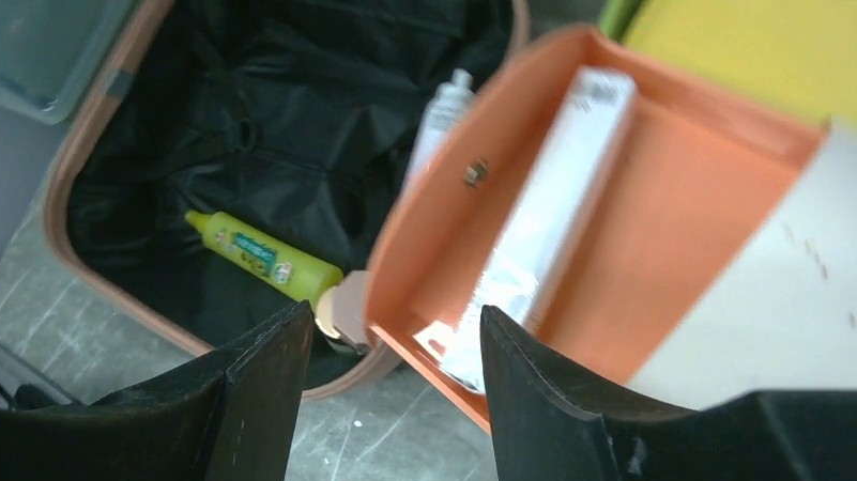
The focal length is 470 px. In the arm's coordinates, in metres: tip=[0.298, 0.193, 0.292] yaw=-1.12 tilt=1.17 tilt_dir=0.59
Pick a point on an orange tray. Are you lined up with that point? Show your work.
Orange tray: pixel (716, 154)
Spot straight below the gripper: (451, 335)
Offset right in the picture ~ 0.129 m
Offset up in the picture ~ 0.088 m
Picture right, in the arm's axes = (cos(yaw), sin(yaw)) = (cos(-1.12), sin(-1.12)) = (0.436, -0.900)
Picture up, in the arm's axes = (-sin(yaw), cos(yaw)) = (0.900, 0.436)
Move = offset right * picture right + offset up * picture up = 0.129 * (0.436, -0.900) + 0.088 * (0.900, 0.436) = (0.135, -0.078) m
New position = tip + move = (0.298, 0.193) + (0.135, -0.078) = (0.433, 0.115) m
Length of the move = sqrt(0.135**2 + (-0.078)**2) = 0.156 m
Lined up (within 0.02 m)? 0.156 >= 0.02, so no
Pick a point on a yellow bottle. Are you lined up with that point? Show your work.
Yellow bottle: pixel (288, 267)
Spot straight below the gripper: (451, 335)
Offset right in the picture ~ -0.203 m
Offset up in the picture ~ 0.088 m
Picture right, in the arm's axes = (cos(yaw), sin(yaw)) = (cos(-1.12), sin(-1.12)) = (0.436, -0.900)
Picture up, in the arm's axes = (-sin(yaw), cos(yaw)) = (0.900, 0.436)
Move = offset right * picture right + offset up * picture up = -0.203 * (0.436, -0.900) + 0.088 * (0.900, 0.436) = (-0.009, 0.221) m
New position = tip + move = (0.298, 0.193) + (-0.009, 0.221) = (0.289, 0.414) m
Length of the move = sqrt((-0.009)**2 + 0.221**2) = 0.221 m
Lined up (within 0.02 m)? 0.221 >= 0.02, so no
